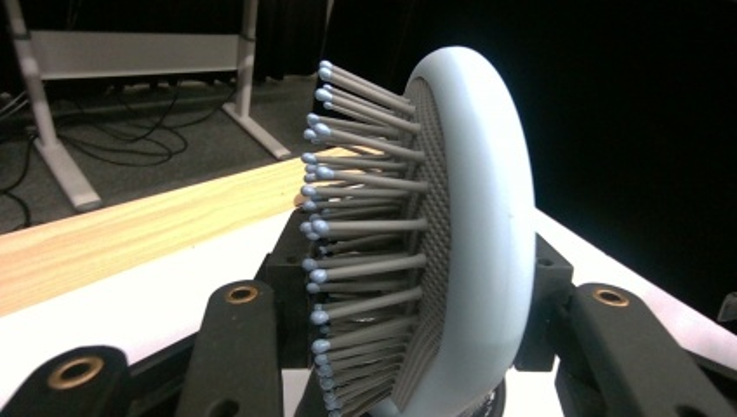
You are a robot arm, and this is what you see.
the spot at (576, 28) camera depth - 105.2 centimeters
camera-to-spot at (263, 337) distance - 6.1 centimeters
estimated 3D distance, the spot at (576, 28) to the spot at (263, 337) - 127.4 centimeters
